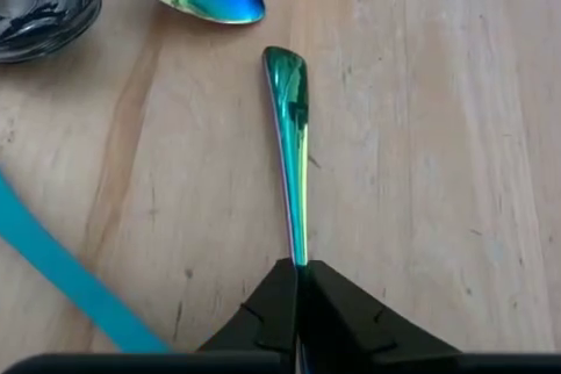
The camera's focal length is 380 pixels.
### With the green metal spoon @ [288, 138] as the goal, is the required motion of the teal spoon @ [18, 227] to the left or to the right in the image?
right

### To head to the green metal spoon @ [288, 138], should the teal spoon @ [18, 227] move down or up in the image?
up

